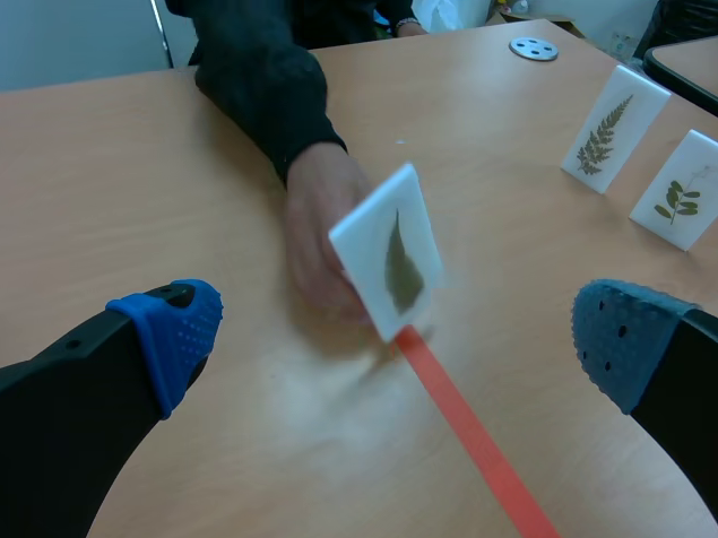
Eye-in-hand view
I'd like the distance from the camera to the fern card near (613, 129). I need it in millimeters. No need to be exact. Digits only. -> 434
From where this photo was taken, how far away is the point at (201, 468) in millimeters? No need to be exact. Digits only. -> 260
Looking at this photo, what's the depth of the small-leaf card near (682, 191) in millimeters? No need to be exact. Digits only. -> 404
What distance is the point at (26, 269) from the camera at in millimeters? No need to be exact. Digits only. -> 341
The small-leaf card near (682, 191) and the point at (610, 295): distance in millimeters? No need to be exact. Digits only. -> 400
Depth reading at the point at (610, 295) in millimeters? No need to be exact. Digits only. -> 95
